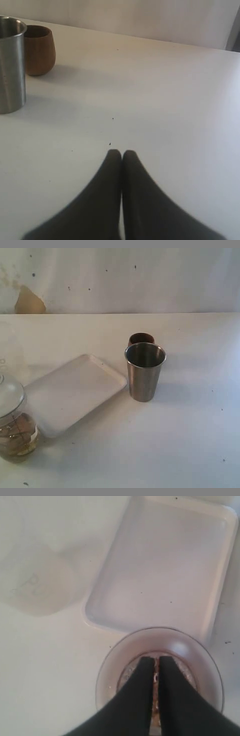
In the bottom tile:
| range to the tray at (163,565) from gripper tips | 26 centimeters. |
